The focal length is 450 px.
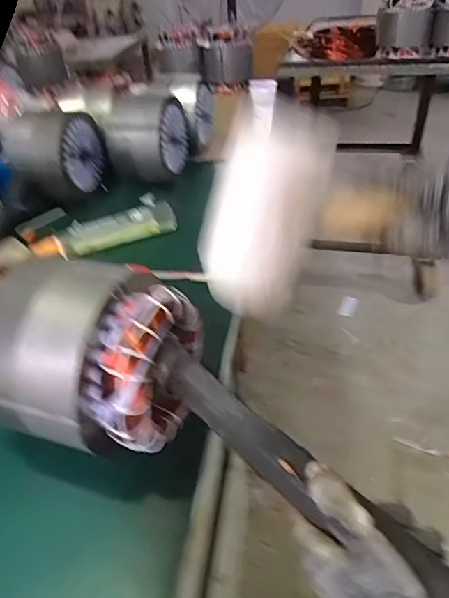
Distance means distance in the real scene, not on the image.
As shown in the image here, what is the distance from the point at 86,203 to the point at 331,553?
2.209ft

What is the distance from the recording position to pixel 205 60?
4.393 feet

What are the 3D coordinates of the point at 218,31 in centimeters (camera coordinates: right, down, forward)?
(-1.7, -75.2, 125.8)

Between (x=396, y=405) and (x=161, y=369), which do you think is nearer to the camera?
(x=161, y=369)

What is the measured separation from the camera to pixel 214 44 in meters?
1.29

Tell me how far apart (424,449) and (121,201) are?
0.99 metres

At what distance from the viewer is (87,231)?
2.186 ft

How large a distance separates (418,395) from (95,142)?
1122 mm

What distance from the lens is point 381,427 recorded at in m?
1.24

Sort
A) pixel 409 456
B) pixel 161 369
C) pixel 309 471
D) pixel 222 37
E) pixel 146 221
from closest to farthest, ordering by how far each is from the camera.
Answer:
pixel 309 471, pixel 161 369, pixel 146 221, pixel 409 456, pixel 222 37

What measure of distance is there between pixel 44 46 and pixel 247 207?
1477 millimetres

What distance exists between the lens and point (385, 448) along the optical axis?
1.15 meters

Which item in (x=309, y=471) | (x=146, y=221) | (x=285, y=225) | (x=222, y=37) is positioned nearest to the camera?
(x=285, y=225)

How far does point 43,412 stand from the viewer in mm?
333

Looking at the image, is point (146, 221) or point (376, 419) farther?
point (376, 419)

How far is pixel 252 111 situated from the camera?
52.86 inches

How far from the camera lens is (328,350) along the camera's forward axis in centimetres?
144.1

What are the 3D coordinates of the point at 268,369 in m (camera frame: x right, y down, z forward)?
(0.130, 0.209, 1.340)

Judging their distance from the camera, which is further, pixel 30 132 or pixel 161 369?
pixel 30 132

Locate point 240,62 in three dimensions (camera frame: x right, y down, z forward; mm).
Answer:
(48, -690, 1308)

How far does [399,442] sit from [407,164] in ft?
4.74

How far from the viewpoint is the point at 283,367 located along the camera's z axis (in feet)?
4.43

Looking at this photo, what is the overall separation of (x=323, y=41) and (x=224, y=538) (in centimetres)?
142.7
